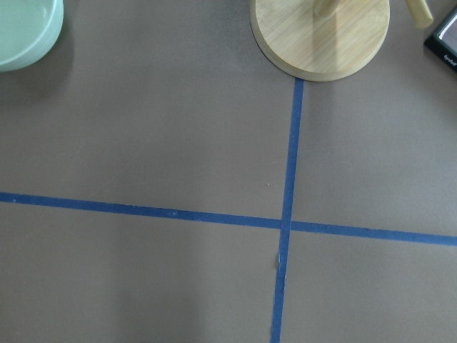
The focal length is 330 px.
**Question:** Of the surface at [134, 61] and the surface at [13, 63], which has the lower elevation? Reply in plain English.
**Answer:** The one that's lower is the surface at [134, 61].

